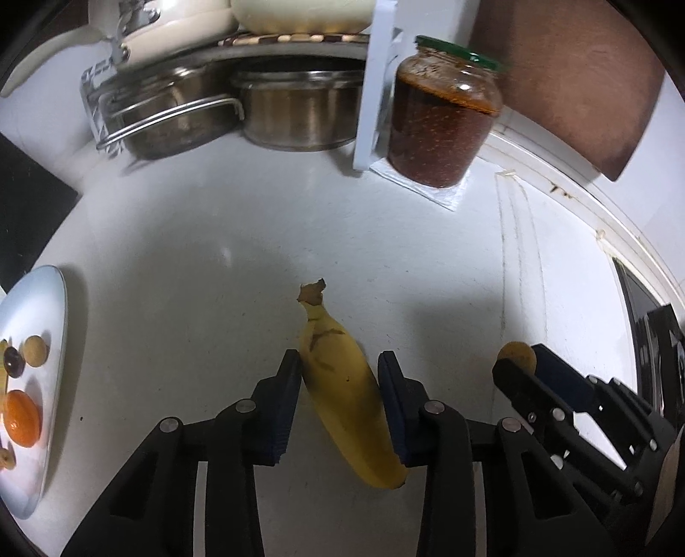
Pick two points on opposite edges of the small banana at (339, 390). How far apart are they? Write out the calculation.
Actual span ≈ 2.9 cm
Opposite edges: (313, 402), (374, 376)
Apparent span = √((374 - 313)² + (402 - 376)²) = 66 px
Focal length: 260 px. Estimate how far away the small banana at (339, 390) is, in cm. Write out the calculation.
Depth = focal length · actual span / apparent span = 260 · 2.9 / 66 = 11.4 cm
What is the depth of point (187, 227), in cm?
18.9
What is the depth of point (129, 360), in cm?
12.9
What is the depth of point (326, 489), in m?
0.108
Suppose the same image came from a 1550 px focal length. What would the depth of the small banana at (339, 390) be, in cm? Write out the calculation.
Depth = focal length · actual span / apparent span = 1550 · 2.9 / 66 = 68.1 cm
